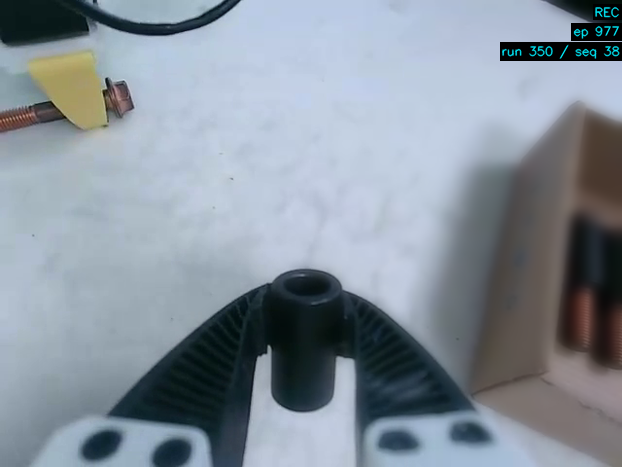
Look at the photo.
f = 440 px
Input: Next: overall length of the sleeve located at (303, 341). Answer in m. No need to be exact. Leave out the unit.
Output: 0.04
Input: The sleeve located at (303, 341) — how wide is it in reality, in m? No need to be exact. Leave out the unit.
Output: 0.02
